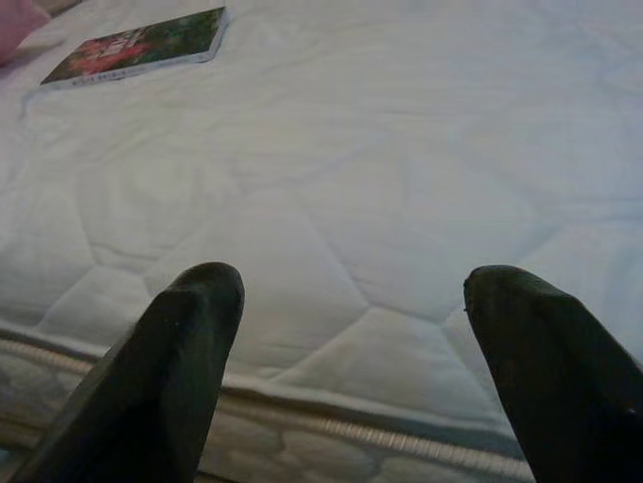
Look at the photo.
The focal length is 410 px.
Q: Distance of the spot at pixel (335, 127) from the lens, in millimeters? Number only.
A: 316
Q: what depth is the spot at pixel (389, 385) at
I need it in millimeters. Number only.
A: 232
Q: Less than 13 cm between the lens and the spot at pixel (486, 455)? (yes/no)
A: No.
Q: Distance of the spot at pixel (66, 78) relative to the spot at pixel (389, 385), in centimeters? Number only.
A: 50.8
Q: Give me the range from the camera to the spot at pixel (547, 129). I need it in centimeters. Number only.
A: 27.2
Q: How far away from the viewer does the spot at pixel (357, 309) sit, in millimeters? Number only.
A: 233
